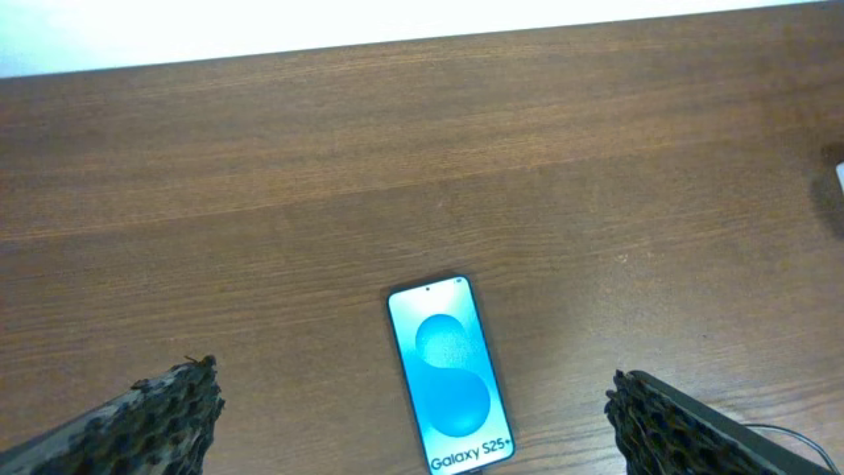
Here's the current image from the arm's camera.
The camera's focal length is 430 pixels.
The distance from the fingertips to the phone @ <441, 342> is 0.277 m.
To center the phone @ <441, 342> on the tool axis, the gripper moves 0.016 m to the right and 0.169 m down.
